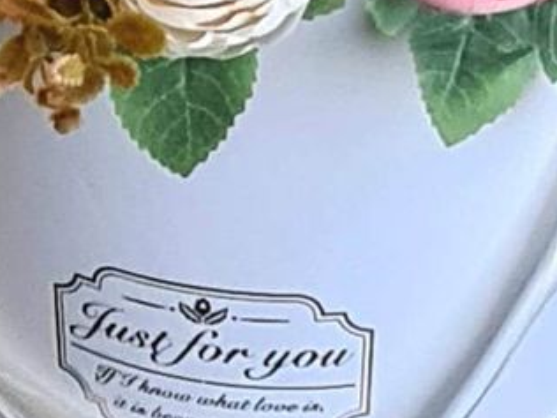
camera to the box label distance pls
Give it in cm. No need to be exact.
80 cm.
